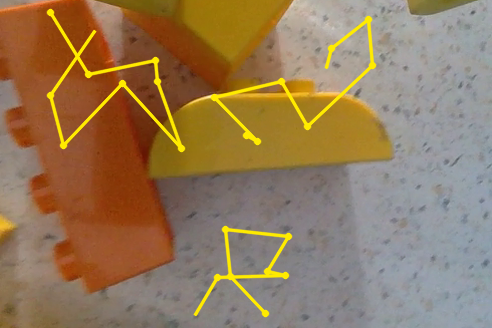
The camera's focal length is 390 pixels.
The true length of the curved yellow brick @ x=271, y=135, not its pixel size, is 5.8 cm.
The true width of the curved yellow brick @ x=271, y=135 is 1.9 cm.
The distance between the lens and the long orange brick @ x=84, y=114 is 8.5 cm.
